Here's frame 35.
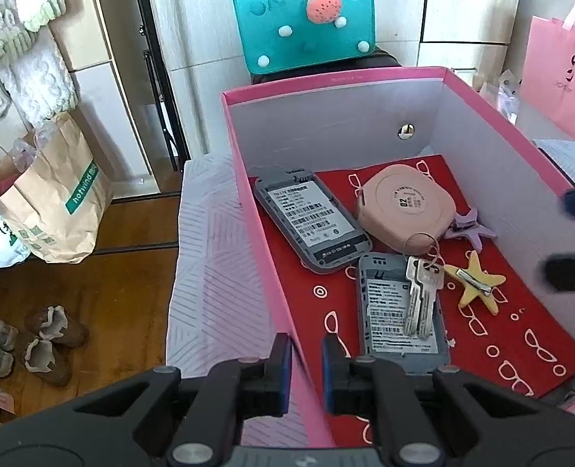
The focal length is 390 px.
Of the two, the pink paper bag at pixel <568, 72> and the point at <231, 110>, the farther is the pink paper bag at pixel <568, 72>.
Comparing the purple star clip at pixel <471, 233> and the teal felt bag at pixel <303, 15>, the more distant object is the teal felt bag.
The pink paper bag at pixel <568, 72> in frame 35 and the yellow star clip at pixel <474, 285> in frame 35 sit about 0.870 meters from each other.
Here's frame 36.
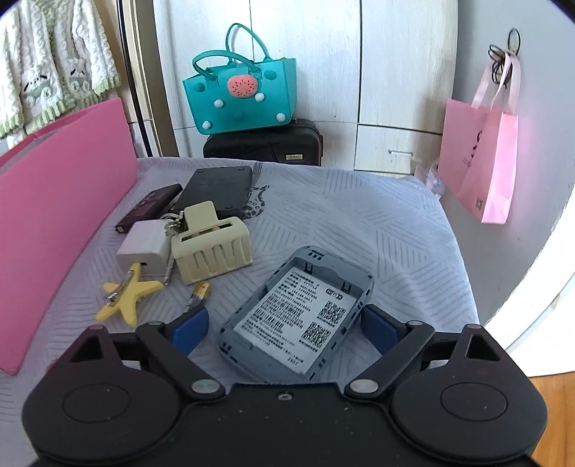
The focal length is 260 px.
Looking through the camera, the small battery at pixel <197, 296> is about 0.165 meters away.
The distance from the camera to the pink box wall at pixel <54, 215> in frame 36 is 0.169 meters.
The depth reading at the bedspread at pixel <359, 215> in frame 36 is 0.233 meters.
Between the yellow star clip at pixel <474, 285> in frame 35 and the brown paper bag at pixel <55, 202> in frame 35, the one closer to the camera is the yellow star clip.
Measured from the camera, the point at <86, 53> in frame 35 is 0.906 meters away.
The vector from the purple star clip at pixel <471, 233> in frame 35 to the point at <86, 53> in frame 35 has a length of 1.077 meters.
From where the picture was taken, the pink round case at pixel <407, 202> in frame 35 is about 0.295 meters away.
